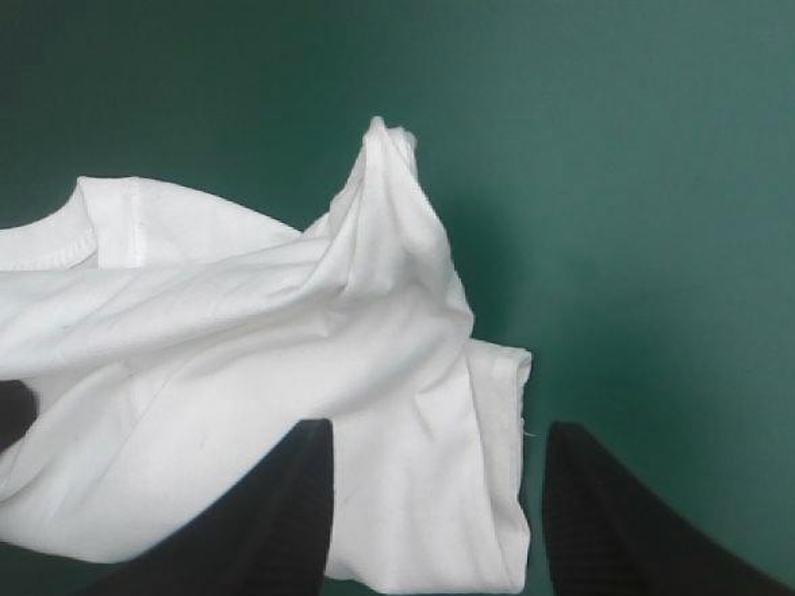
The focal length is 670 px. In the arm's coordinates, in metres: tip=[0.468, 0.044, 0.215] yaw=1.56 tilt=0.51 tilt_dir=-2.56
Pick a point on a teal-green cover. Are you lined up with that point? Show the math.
Teal-green cover: at (676, 203)
Going straight down, the gripper lands at: (537, 400)
Offset right in the picture ≈ 0.048 m
Offset up in the picture ≈ 0.072 m
Picture right, in the arm's axes = (cos(yaw), sin(yaw)) = (cos(1.56), sin(1.56)) = (0.011, 1.000)
Picture up, in the arm's axes = (-sin(yaw), cos(yaw)) = (-1.000, 0.011)
Move = offset right × picture right + offset up × picture up = 0.048 × (0.011, 1.000) + 0.072 × (-1.000, 0.011) = (-0.071, 0.049) m
New position = tip + move = (0.468, 0.044) + (-0.071, 0.049) = (0.397, 0.093) m
Distance to move = √((-0.071)² + 0.049²) = 0.086 m
Lined up (within 0.02 m)? 0.086 ≥ 0.02, so no
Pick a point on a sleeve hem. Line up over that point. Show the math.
Sleeve hem: at (514, 407)
Going straight down, the gripper lands at: (537, 400)
Offset right in the picture ≈ -0.007 m
Offset up in the picture ≈ -0.002 m
Picture right, in the arm's axes = (cos(yaw), sin(yaw)) = (cos(1.56), sin(1.56)) = (0.011, 1.000)
Picture up, in the arm's axes = (-sin(yaw), cos(yaw)) = (-1.000, 0.011)
Move = offset right × picture right + offset up × picture up = -0.007 × (0.011, 1.000) + (-0.002) × (-1.000, 0.011) = (0.002, -0.007) m
New position = tip + move = (0.468, 0.044) + (0.002, -0.007) = (0.470, 0.037) m
Distance to move = √(0.002² + (-0.007)²) = 0.007 m
Already lined up (within 0.02 m)? 0.007 < 0.02, so yes
